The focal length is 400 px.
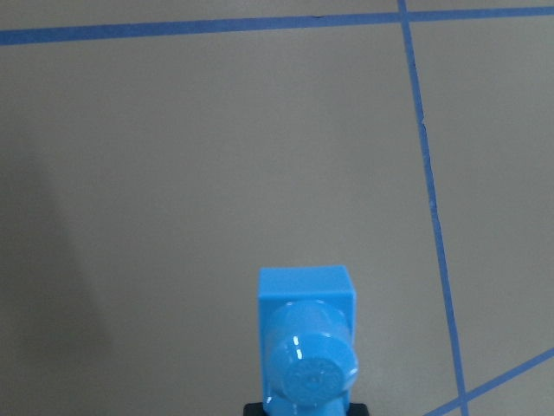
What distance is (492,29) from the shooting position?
0.435 metres

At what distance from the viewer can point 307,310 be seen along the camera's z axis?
13.7cm

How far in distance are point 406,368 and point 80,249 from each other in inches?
12.56

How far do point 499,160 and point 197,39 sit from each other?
0.342 meters

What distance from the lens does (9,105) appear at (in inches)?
10.65

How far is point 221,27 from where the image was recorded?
1.062 ft

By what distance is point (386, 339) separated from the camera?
390 millimetres

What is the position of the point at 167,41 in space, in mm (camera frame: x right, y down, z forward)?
(-84, -129, 308)

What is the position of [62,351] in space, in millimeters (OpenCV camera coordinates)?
(-153, 100, 286)

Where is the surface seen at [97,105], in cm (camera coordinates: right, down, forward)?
(-13.0, -7.6, 29.1)

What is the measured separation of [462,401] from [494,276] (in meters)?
0.138

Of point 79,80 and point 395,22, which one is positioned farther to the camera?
point 395,22

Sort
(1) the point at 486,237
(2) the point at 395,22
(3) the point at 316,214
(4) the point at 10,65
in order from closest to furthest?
(4) the point at 10,65
(3) the point at 316,214
(2) the point at 395,22
(1) the point at 486,237

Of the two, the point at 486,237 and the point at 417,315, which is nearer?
the point at 417,315

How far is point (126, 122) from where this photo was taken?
0.980ft

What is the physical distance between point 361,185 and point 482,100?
0.178 meters

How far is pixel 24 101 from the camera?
27.4 cm

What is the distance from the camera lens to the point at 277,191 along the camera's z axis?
344 mm

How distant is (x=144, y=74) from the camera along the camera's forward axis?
0.992 ft

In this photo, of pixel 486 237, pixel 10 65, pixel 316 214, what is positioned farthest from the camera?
pixel 486 237

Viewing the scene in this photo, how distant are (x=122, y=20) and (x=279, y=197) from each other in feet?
0.589

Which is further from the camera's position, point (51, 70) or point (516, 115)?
point (516, 115)

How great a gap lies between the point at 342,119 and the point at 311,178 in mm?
64
